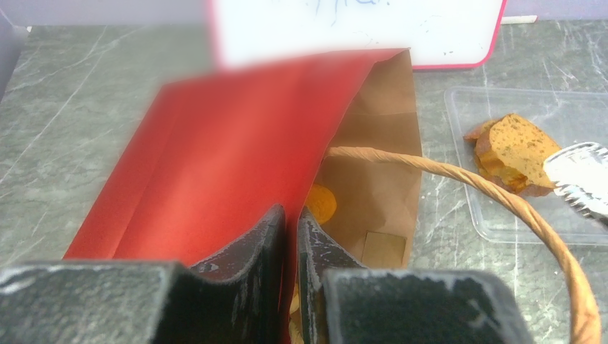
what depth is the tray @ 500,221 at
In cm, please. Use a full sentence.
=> As far as I can tell, the tray @ 500,221 is 40.1 centimeters from the camera.
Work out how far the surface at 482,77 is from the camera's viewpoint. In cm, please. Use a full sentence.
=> The camera is separated from the surface at 482,77 by 51.2 centimeters.
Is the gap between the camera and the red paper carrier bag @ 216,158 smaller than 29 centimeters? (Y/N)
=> Y
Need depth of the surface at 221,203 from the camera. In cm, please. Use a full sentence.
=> From the lens, the surface at 221,203 is about 18.8 centimeters away.
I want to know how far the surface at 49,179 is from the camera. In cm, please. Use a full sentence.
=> The range from the camera to the surface at 49,179 is 38.8 centimeters.
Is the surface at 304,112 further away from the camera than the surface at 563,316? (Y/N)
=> N
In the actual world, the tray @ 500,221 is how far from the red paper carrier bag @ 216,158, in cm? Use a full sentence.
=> The segment joining the tray @ 500,221 and the red paper carrier bag @ 216,158 has a length of 37.8 centimeters.
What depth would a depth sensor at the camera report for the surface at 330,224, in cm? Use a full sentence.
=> The surface at 330,224 appears at a camera distance of 30.7 centimeters.
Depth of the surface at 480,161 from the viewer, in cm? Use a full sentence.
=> As far as I can tell, the surface at 480,161 is 42.4 centimeters from the camera.
